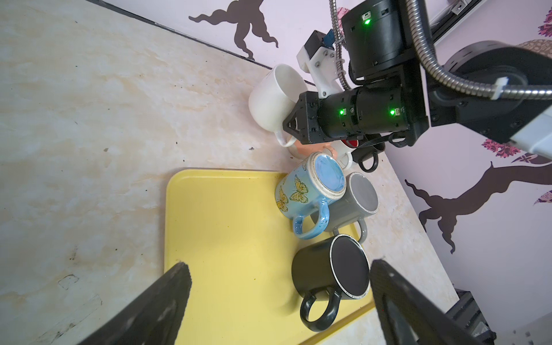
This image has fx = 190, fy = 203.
Input: The yellow tray near (228, 234) or the black mug near (330, 266): which is closer to the fingertips of the gripper?
Output: black mug
Input: To reach the yellow tray near (228, 234) in this image, which way should the white glazed ceramic mug near (274, 96) go vertically?
Output: down
Input: fingertips short of the white glazed ceramic mug near (274, 96) after moving the gripper 8.3 inches forward? Yes or no?
Output: Yes.
